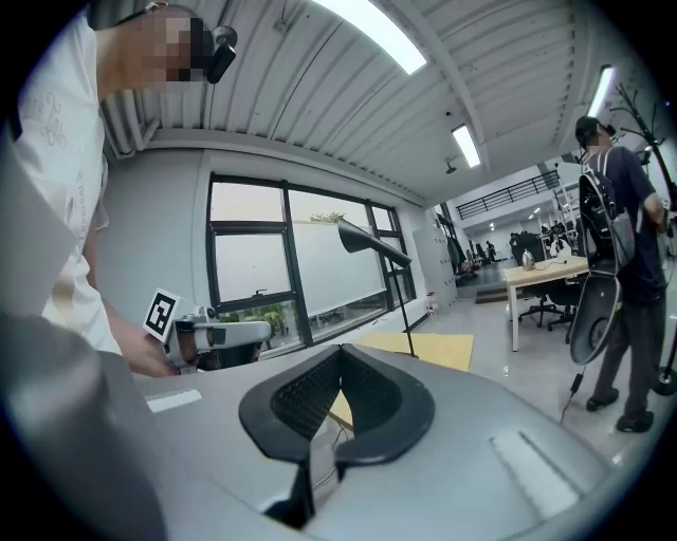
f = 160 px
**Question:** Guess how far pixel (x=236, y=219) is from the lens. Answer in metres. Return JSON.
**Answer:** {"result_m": 1.57}

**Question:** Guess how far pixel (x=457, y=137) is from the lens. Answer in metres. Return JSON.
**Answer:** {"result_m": 1.36}

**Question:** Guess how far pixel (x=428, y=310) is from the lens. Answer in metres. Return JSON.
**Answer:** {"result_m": 2.84}

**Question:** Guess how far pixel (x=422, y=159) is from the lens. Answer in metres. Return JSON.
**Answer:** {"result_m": 2.26}

